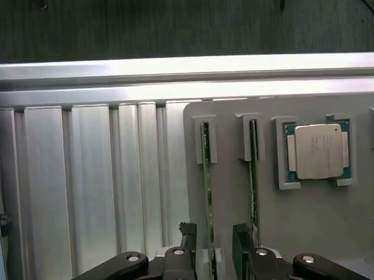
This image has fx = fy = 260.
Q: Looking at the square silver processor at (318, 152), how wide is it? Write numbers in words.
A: four centimetres
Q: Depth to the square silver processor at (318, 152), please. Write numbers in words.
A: twenty-one centimetres
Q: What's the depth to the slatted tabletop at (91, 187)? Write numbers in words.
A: twenty-two centimetres
